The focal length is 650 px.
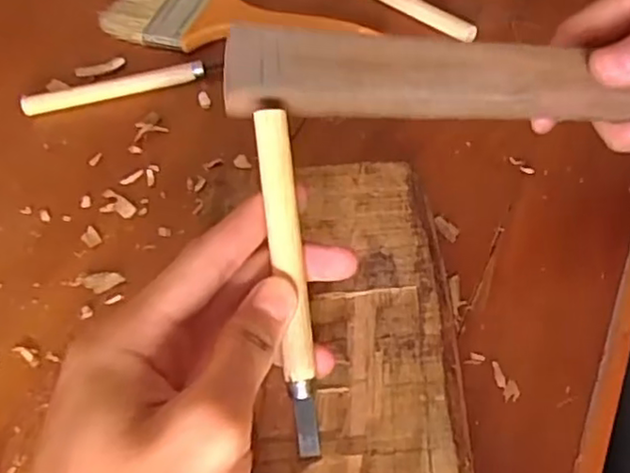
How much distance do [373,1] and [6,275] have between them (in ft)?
0.911

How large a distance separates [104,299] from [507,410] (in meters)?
0.204

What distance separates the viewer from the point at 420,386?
25.5cm

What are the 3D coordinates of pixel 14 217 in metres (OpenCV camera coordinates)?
(-0.159, -0.011, 0.391)

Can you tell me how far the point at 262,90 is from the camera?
0.247 meters

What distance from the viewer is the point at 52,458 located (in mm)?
193

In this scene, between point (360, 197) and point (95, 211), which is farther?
point (95, 211)

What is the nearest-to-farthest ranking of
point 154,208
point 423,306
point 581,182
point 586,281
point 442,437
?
point 442,437, point 423,306, point 586,281, point 581,182, point 154,208

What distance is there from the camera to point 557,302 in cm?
30.4

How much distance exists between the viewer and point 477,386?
0.950ft

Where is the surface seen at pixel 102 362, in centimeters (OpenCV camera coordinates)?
(-6.0, 3.6, 20.7)

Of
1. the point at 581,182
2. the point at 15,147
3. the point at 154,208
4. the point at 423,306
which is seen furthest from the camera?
the point at 15,147

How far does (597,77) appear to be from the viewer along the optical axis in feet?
0.793

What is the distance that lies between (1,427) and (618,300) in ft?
0.946

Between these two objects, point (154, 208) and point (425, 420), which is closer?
point (425, 420)

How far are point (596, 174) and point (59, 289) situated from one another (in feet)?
0.941

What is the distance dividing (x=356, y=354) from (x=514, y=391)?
0.250ft

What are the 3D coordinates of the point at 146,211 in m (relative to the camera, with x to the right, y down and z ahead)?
(-0.088, -0.014, 0.377)

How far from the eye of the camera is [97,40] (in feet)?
1.533

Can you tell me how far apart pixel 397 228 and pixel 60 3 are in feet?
1.092

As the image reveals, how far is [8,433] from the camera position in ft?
1.058

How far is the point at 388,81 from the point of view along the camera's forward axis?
24.4cm
